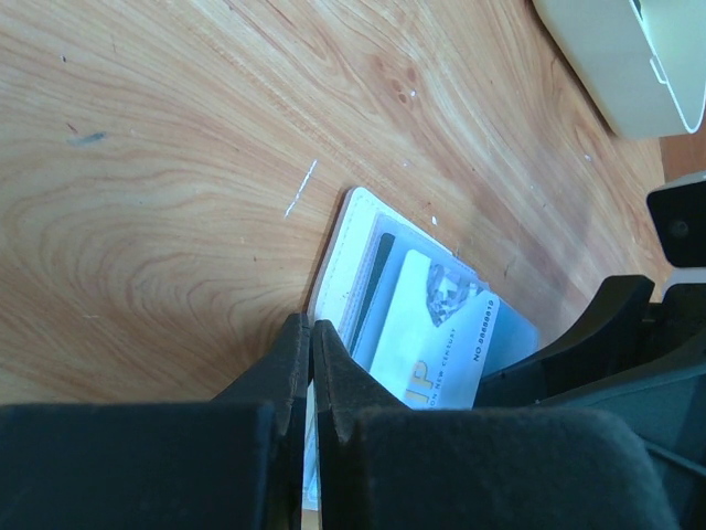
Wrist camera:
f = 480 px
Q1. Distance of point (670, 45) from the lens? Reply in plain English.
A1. Measured from the camera, point (670, 45) is 0.349 m away.

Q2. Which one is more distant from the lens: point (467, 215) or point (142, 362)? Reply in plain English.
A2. Comparing how far point (467, 215) and point (142, 362) are from the camera, the farther is point (467, 215).

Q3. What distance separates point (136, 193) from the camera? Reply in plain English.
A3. As far as I can tell, point (136, 193) is 0.114 m from the camera.

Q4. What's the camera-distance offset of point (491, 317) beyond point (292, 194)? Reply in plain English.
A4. Relative to the camera, point (491, 317) is deeper than point (292, 194) by 0.070 m.

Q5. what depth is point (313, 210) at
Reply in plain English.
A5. Looking through the camera, point (313, 210) is about 0.155 m away.

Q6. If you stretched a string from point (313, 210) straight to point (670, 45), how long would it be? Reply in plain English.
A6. The distance separating point (313, 210) and point (670, 45) is roughly 0.332 m.

